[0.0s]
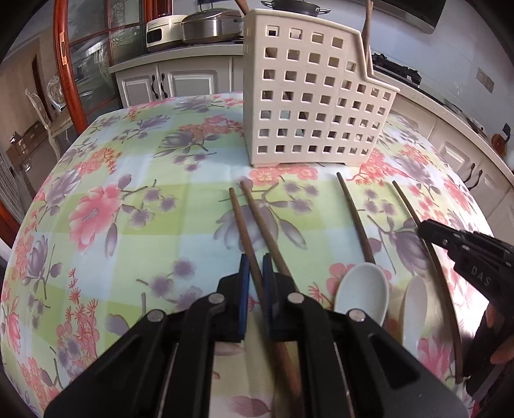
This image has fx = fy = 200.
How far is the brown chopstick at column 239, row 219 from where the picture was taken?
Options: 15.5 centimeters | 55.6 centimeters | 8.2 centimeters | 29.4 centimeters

15.5 centimeters

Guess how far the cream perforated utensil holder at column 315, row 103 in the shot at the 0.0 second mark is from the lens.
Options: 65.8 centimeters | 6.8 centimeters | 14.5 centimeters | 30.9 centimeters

14.5 centimeters

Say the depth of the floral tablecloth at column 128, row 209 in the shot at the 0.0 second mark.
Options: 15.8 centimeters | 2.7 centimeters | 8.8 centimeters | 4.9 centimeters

15.8 centimeters

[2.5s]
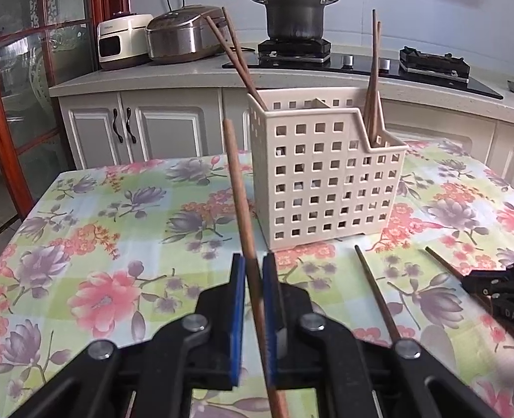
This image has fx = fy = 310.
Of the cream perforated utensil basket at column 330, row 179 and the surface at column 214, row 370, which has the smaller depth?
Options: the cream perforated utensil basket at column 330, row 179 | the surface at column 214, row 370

the surface at column 214, row 370

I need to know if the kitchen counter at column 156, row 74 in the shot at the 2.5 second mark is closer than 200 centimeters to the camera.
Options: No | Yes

Yes

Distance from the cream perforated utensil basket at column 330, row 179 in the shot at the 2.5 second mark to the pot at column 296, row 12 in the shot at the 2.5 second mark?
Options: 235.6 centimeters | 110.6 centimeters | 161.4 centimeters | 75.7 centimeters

75.7 centimeters

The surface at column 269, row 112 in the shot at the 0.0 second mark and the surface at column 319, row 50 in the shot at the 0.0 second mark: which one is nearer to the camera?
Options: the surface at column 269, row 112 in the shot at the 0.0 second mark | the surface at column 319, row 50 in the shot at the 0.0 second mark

the surface at column 319, row 50 in the shot at the 0.0 second mark

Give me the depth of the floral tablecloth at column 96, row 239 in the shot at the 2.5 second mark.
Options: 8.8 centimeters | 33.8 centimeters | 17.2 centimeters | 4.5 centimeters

33.8 centimeters

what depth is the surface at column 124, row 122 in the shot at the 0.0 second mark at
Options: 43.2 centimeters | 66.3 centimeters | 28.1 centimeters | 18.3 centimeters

28.1 centimeters

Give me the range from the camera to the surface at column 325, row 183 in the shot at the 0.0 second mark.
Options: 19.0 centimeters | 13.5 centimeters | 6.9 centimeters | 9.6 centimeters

19.0 centimeters

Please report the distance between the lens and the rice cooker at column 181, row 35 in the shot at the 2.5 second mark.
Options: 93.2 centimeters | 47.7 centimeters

93.2 centimeters

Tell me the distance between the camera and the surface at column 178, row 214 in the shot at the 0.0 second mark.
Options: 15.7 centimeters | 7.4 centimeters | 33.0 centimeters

15.7 centimeters

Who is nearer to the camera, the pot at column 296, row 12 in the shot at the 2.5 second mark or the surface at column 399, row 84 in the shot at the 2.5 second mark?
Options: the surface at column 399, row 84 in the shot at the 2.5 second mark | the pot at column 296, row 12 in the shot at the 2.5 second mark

the surface at column 399, row 84 in the shot at the 2.5 second mark

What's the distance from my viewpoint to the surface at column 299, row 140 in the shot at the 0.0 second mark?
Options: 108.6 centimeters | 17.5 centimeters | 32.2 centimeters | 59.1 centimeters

17.5 centimeters

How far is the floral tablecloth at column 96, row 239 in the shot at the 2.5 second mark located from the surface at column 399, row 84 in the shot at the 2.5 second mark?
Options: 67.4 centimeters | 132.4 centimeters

67.4 centimeters

